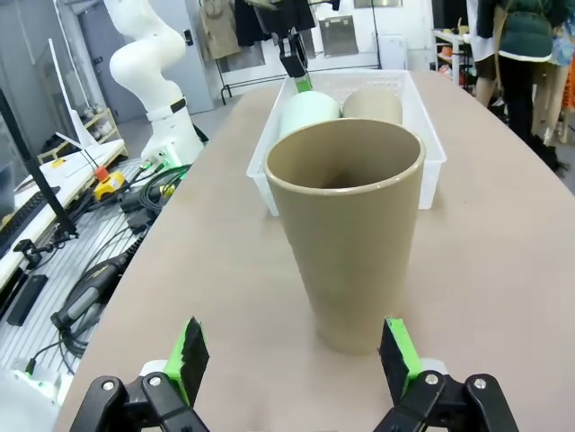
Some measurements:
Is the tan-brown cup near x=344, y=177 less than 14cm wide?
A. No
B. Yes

B

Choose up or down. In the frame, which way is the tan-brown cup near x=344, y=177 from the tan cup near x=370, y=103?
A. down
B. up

A

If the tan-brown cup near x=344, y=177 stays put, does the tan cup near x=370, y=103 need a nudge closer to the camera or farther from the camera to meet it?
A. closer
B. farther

A

